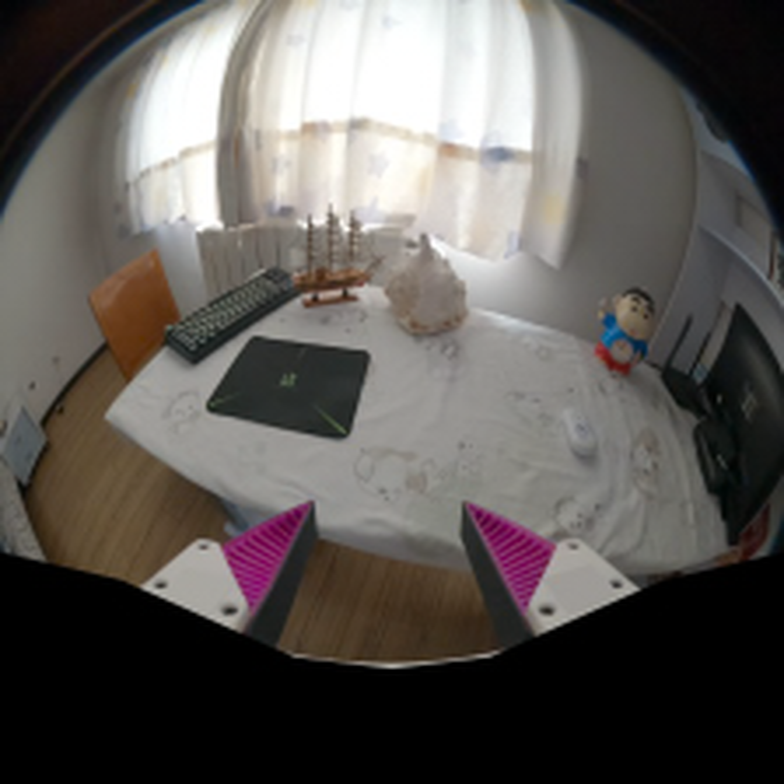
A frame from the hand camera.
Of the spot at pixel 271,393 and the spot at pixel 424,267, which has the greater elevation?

spot at pixel 424,267

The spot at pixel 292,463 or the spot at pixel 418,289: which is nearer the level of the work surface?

spot at pixel 292,463

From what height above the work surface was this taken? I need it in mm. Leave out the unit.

366

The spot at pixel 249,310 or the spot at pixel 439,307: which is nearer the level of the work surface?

spot at pixel 249,310

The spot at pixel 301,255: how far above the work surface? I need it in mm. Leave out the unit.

134

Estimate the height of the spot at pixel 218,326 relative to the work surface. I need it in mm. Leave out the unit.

38

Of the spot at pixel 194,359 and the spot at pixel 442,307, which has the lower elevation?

spot at pixel 194,359

